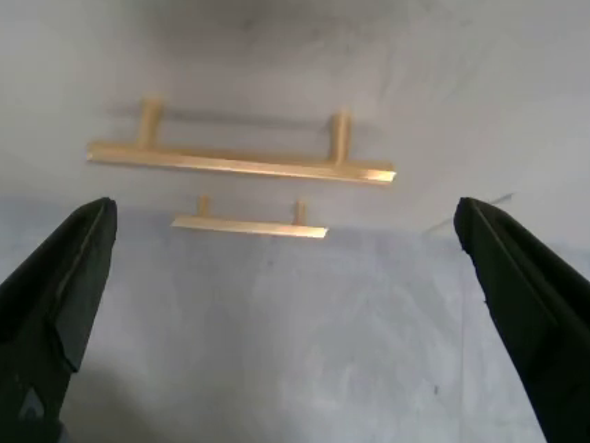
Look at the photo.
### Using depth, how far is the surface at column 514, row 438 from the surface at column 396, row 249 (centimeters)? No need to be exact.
The surface at column 514, row 438 and the surface at column 396, row 249 are 27 cm apart.

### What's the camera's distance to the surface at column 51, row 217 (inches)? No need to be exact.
The range from the camera to the surface at column 51, row 217 is 24 in.

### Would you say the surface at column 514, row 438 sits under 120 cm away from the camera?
Yes

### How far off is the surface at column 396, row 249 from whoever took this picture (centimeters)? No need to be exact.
Looking through the camera, the surface at column 396, row 249 is about 61 cm away.

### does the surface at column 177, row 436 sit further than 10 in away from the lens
Yes

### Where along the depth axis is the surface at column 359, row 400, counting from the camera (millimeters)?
The distance between the lens and the surface at column 359, row 400 is 578 mm.

